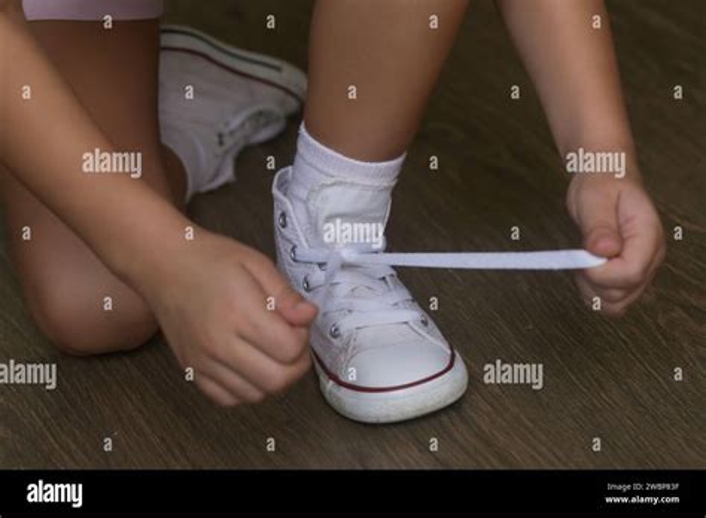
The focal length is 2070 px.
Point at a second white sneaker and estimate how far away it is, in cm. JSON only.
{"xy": [219, 103], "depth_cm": 132.0}
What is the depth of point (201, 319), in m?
0.981
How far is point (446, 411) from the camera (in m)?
1.116
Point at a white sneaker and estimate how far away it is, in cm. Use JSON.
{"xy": [362, 320], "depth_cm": 112.7}
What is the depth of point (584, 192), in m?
1.036
